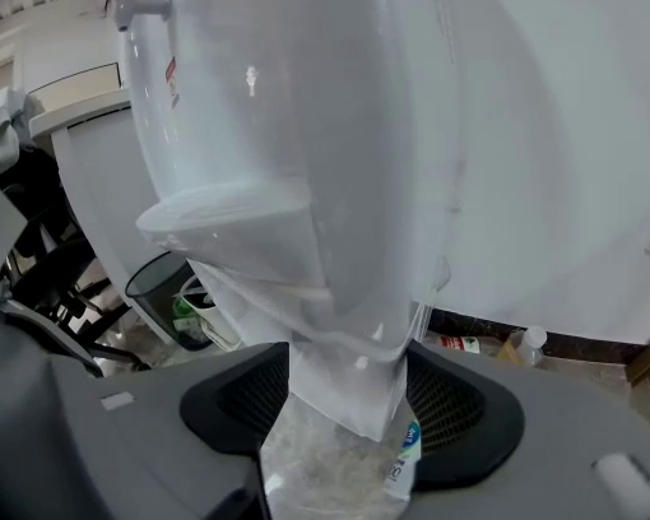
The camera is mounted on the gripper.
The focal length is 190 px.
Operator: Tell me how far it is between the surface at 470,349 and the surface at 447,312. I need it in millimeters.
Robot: 98 millimeters.
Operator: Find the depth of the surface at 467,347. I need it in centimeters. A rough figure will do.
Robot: 34 centimeters.
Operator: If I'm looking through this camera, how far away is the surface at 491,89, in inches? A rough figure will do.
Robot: 5 inches.
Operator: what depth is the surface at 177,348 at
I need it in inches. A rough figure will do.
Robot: 22 inches.
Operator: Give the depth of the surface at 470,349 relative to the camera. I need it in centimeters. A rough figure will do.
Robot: 33 centimeters.
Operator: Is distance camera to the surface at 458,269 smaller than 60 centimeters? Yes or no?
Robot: Yes.
